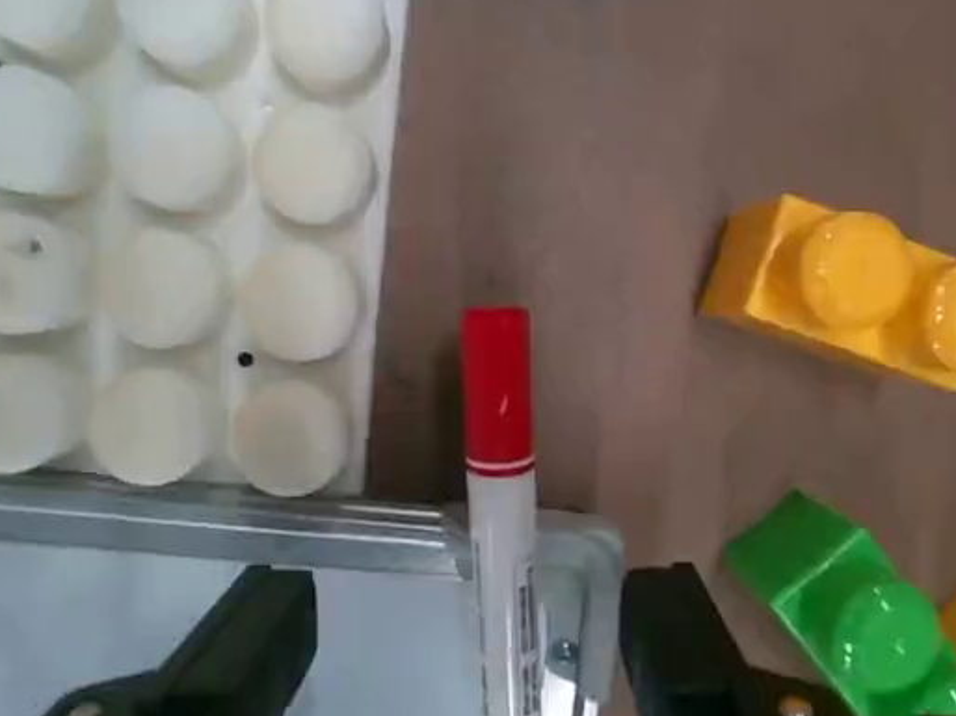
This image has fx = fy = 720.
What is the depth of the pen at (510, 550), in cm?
16.8
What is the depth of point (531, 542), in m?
0.166
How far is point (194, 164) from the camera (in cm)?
15.9
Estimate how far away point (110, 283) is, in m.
0.158
